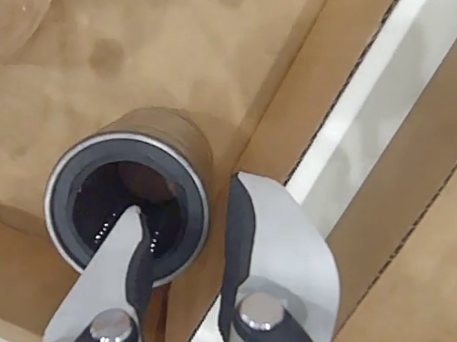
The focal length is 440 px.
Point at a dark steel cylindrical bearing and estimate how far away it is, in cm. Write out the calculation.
Location: (149, 159)
Edges: (45, 191), (207, 199)
Apparent size = √((207 - 45)² + (199 - 191)²) = 162 px
Real size ≈ 4.8 cm
Depth = focal length · real size / apparent size = 440 · 4.8 / 162 = 13.0 cm
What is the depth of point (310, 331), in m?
0.093
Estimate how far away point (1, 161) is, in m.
0.198
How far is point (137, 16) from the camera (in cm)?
17.5
